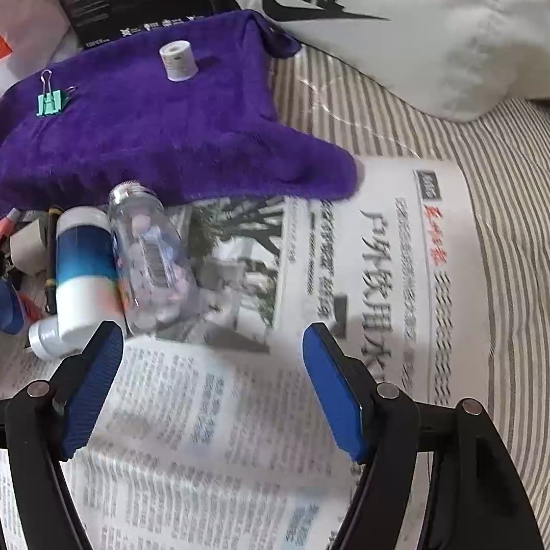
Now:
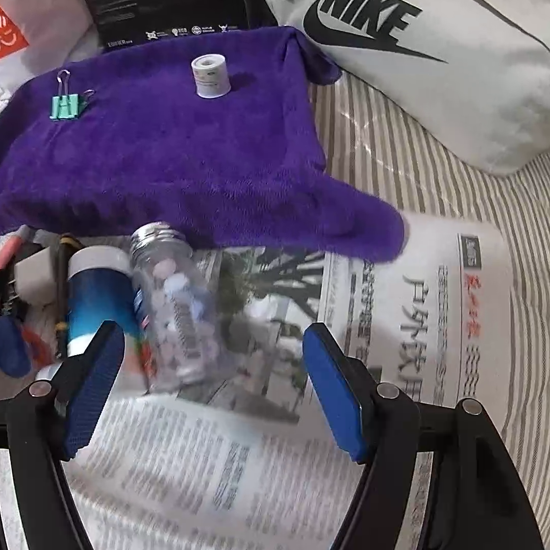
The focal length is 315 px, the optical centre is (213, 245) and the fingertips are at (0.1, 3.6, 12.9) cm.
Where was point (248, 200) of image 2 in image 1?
[206, 153]
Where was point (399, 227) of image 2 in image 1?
[352, 166]
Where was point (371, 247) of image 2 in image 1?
[327, 187]
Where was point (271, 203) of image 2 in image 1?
[226, 153]
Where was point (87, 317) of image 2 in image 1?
[72, 270]
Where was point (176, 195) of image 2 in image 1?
[147, 159]
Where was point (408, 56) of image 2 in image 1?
[354, 20]
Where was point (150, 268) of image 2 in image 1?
[125, 222]
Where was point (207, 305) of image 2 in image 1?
[179, 252]
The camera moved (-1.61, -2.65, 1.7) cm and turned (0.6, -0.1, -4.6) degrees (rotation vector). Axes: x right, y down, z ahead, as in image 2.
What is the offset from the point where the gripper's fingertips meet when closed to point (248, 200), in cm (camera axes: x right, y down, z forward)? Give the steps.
Same point in image 1: (206, 153)
Lens distortion: small
Without the rotation = (206, 153) rotated by (-0.6, 0.1, 4.6) degrees = (214, 156)
Parallax in y = 156 - 200 = -44 px
Pixels from centre = 156 - 245 = -89 px
Depth = (focal length * move down - pixels from centre * move ahead) / parallax = (315 * (-2.65) - (-89) * 1.7) / (-44) = (-834.75 - (-151.3)) / (-44) = -683.45 / (-44) = 15.5 cm
Right of the camera = (x - centre x) * depth / focal length = (248 - 213) * 15.5 / 315 = 1.7 cm
Down from the camera = (y - centre y) * depth / focal length = (200 - 245) * 15.5 / 315 = -2.2 cm
Offset = (right, down, depth) - fingertips = (1.7, -2.2, 15.5) - (0.1, 3.6, 12.9) = (1.6, -5.8, 2.6) cm
Between the fingers? no
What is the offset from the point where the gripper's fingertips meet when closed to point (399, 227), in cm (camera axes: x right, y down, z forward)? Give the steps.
Same point in image 1: (352, 166)
Lens distortion: too large to triangulate
Depth by eye ≈ 14.1 cm
Right of the camera ≈ 9.5 cm
Down from the camera ≈ -0.9 cm
Offset = (right, down, depth) - fingertips = (9.5, -0.9, 14.1) - (0.1, 3.6, 12.9) = (9.4, -4.5, 1.2) cm
Between the fingers? no
